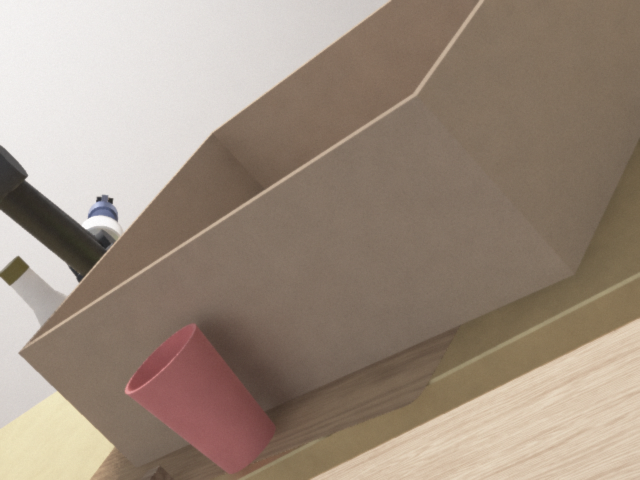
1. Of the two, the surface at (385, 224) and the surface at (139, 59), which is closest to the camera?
the surface at (385, 224)
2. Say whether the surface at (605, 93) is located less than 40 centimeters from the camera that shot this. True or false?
false
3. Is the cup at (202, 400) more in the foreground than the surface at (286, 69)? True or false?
true
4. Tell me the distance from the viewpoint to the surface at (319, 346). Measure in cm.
around 108.1 centimeters
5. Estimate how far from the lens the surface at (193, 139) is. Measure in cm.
around 481.3 centimeters
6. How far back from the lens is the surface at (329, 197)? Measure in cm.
around 96.7 centimeters
